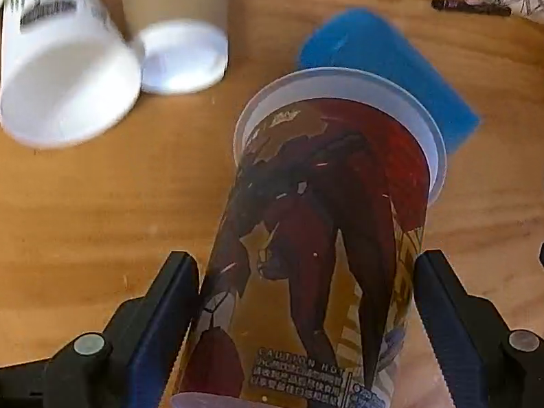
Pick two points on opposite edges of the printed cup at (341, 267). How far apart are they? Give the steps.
Physical span ≈ 5.5 cm
Opposite edges: (216, 238), (411, 284)
Span in the image = sqrt((411 - 216)^2 + (284 - 238)^2) = 200 px
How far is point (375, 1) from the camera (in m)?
0.329
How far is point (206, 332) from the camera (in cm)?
9.3
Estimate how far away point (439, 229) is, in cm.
25.9
